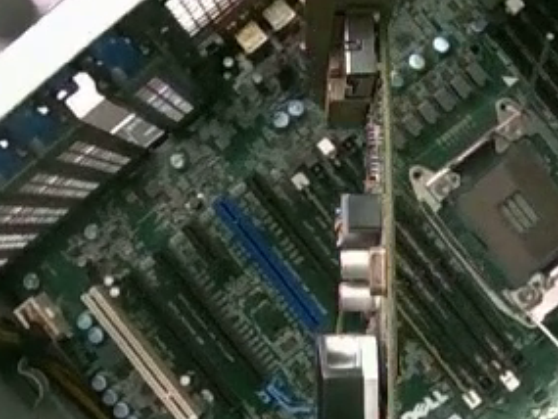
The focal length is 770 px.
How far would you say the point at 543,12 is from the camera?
39.0 centimetres

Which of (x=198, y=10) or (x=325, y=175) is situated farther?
(x=325, y=175)

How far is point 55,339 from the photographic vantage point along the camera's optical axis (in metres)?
0.41

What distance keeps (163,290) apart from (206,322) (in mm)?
28

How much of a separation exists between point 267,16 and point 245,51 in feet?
0.07

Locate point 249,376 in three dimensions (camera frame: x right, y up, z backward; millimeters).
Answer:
(-15, -89, -404)

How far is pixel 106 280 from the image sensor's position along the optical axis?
0.40 metres

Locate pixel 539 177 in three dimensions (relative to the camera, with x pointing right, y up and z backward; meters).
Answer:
(0.134, 0.016, -0.392)

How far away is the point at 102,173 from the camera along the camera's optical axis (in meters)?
0.38

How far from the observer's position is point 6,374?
361mm

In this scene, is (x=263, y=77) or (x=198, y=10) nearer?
(x=198, y=10)

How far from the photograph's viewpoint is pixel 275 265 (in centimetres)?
40.0

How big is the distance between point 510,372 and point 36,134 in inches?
9.86

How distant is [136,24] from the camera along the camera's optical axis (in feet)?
0.96

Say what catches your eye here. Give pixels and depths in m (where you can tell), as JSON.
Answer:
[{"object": "motherboard", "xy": [472, 232], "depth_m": 0.394}, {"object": "gpu", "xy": [355, 253]}]

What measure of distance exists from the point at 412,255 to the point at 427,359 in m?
0.06

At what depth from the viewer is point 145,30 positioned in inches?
11.86

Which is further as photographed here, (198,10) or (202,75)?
(202,75)
